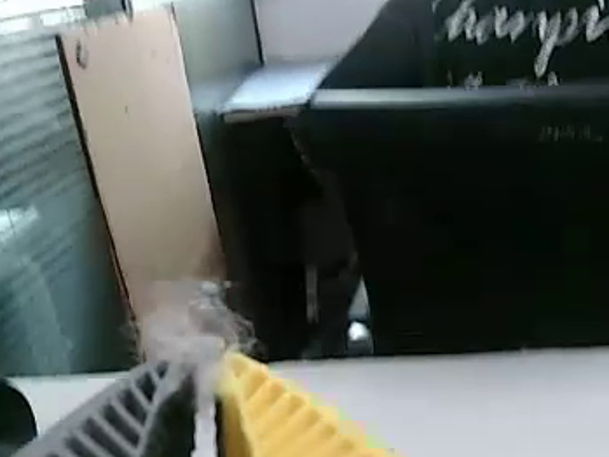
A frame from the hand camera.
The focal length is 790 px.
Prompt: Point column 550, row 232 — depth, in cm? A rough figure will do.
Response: 68

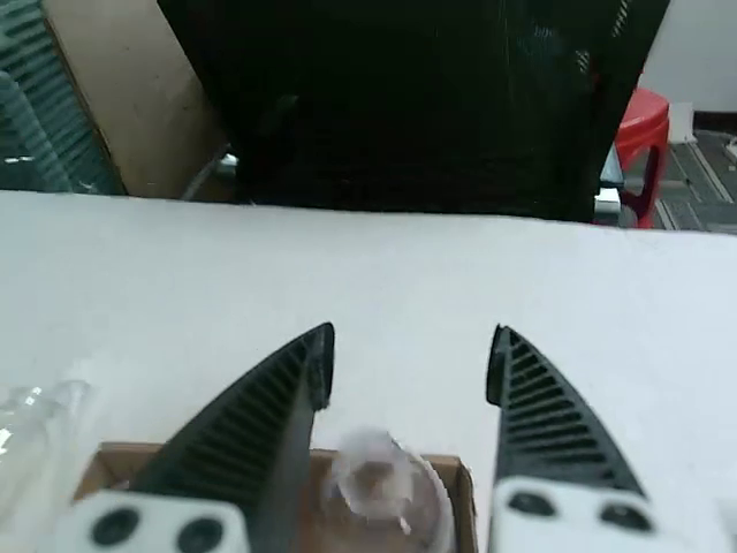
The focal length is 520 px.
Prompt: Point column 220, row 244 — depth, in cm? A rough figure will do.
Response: 41

